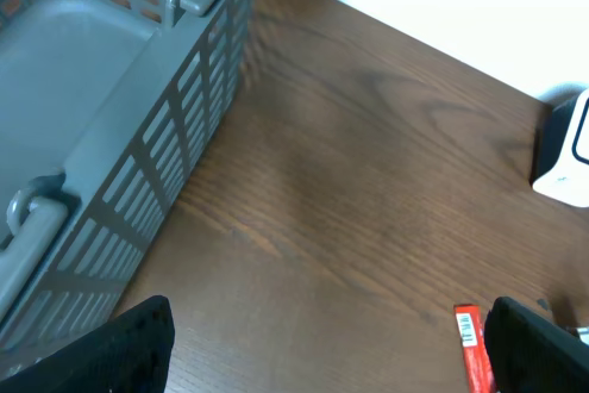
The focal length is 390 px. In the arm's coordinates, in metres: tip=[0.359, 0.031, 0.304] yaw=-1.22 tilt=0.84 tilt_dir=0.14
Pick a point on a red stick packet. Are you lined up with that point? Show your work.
Red stick packet: pixel (468, 311)
Where the gripper would land if it went straight down: (252, 322)
Offset right in the picture ~ 0.236 m
Offset up in the picture ~ 0.013 m
Picture right, in the arm's axes = (cos(yaw), sin(yaw)) = (cos(-1.22), sin(-1.22)) = (0.344, -0.939)
Picture up, in the arm's axes = (-sin(yaw), cos(yaw)) = (0.939, 0.344)
Move = offset right * picture right + offset up * picture up = 0.236 * (0.344, -0.939) + 0.013 * (0.939, 0.344) = (0.093, -0.217) m
New position = tip + move = (0.359, 0.031) + (0.093, -0.217) = (0.452, -0.186) m
Length of the move = sqrt(0.093**2 + (-0.217)**2) = 0.236 m
Lined up (within 0.02 m)? 0.236 >= 0.02, so no
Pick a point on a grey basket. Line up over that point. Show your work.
Grey basket: pixel (105, 75)
Where the gripper would land if it went straight down: (252, 322)
Offset right in the picture ~ -0.179 m
Offset up in the picture ~ 0.251 m
Picture right, in the arm's axes = (cos(yaw), sin(yaw)) = (cos(-1.22), sin(-1.22)) = (0.344, -0.939)
Picture up, in the arm's axes = (-sin(yaw), cos(yaw)) = (0.939, 0.344)
Move = offset right * picture right + offset up * picture up = -0.179 * (0.344, -0.939) + 0.251 * (0.939, 0.344) = (0.174, 0.254) m
New position = tip + move = (0.359, 0.031) + (0.174, 0.254) = (0.533, 0.285) m
Length of the move = sqrt(0.174**2 + 0.254**2) = 0.308 m
Lined up before the move (within 0.02 m)? 0.308 >= 0.02, so no
